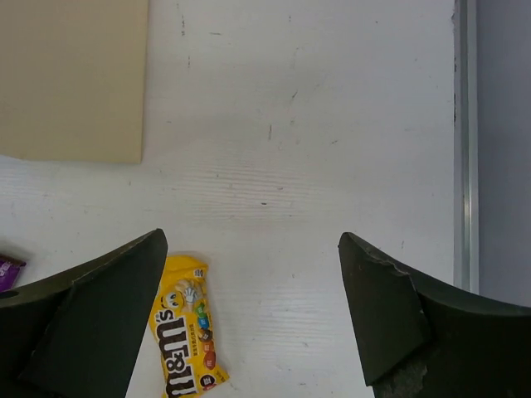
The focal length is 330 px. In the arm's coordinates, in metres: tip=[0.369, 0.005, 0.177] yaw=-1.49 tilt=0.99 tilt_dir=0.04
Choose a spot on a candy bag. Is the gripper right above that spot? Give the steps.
Candy bag: at (179, 318)
Spot straight below the gripper: (249, 238)
Gap right in the image ≈ -0.061 m
Gap up in the image ≈ -0.071 m
Image right, in the arm's axes = (cos(yaw), sin(yaw)) = (cos(-1.49), sin(-1.49)) = (0.081, -0.997)
Image up, in the arm's axes = (-sin(yaw), cos(yaw)) = (0.997, 0.081)
Move = gap right · image right + gap up · image up = -0.061 · (0.081, -0.997) + (-0.071) · (0.997, 0.081) = (-0.076, 0.055) m
New position = tip + move = (0.369, 0.005) + (-0.076, 0.055) = (0.293, 0.060) m
Length of the move = √((-0.076)² + 0.055²) = 0.094 m
Lined up (within 0.02 m)? 0.094 ≥ 0.02, so no
